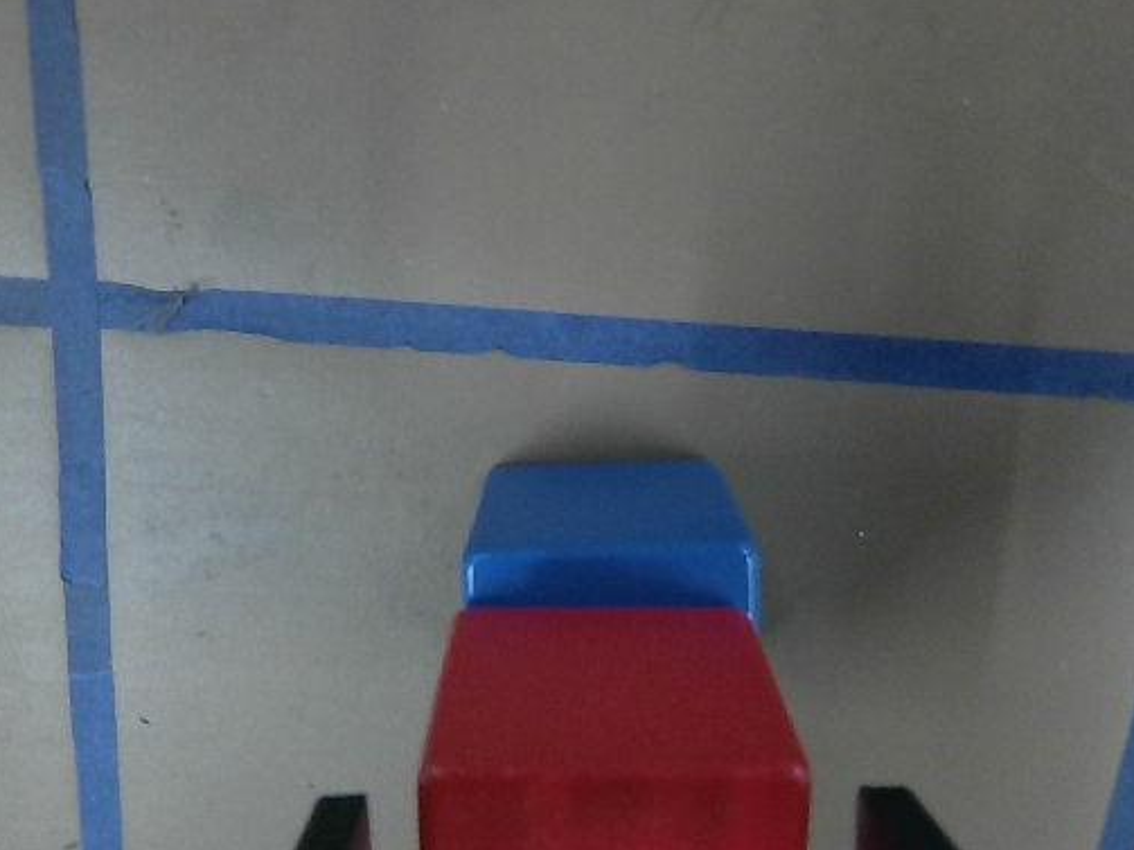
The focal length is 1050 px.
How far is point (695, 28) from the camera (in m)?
0.196
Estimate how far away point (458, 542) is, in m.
0.226
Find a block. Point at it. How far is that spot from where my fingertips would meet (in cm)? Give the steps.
Where the fingertips would meet: at (609, 835), depth ≈ 16.0 cm
Block: at (614, 778), depth ≈ 13.7 cm
Ahead = object depth − fingertip depth = 13.7 − 16.0 = -2.3 cm
Right of the fingertips ≈ -0.1 cm
Down from the fingertips ≈ -1.6 cm
Distance = √(ahead² + right² + down²) = √((-2.3)² + (-0.1)² + (-1.6)²) = 2.8 cm
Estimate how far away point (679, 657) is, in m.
0.163
